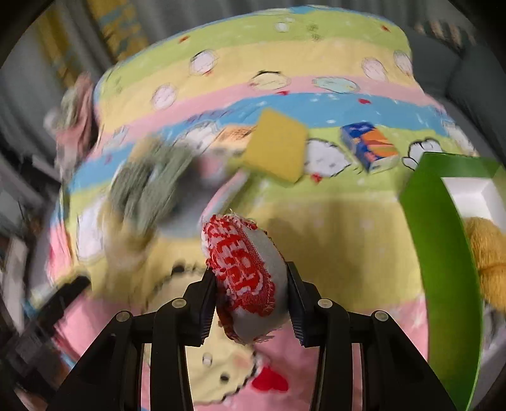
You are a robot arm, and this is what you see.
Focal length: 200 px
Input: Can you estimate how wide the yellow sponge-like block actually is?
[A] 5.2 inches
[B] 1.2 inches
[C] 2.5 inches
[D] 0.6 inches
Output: C
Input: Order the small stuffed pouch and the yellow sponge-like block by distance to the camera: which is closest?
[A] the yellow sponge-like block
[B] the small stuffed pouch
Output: B
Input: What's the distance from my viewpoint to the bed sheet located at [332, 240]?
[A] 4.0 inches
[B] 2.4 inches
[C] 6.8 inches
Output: C
